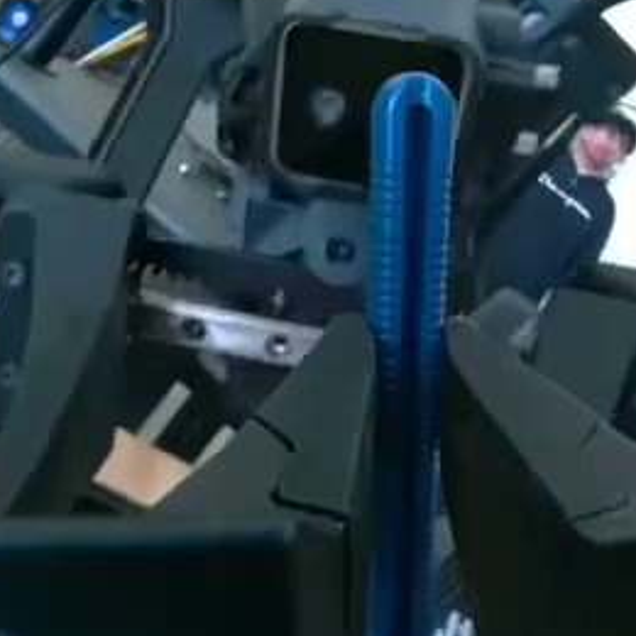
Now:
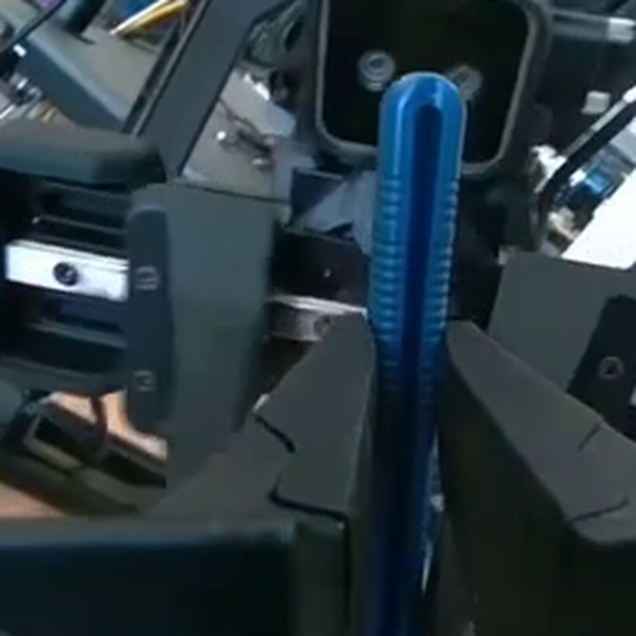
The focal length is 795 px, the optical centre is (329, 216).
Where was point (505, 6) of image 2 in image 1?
moved
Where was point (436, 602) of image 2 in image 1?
moved
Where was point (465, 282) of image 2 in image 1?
moved
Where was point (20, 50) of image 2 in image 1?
out of view
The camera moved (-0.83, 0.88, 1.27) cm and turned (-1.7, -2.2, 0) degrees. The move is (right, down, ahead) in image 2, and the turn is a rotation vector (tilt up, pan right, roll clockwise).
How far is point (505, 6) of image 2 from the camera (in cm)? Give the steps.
In image 1: it moved, so can't triangulate
Depth by eye ≈ 16.1 cm
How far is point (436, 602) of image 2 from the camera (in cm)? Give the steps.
In image 1: it moved, so can't triangulate
Depth by eye ≈ 11.7 cm
